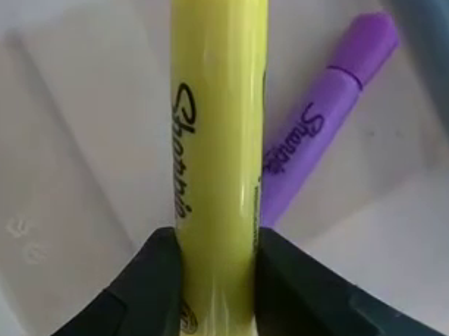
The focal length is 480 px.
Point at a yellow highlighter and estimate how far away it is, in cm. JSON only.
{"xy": [216, 163], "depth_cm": 9.6}
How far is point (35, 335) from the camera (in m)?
0.154
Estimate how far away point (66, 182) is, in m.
0.158
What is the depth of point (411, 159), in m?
0.186
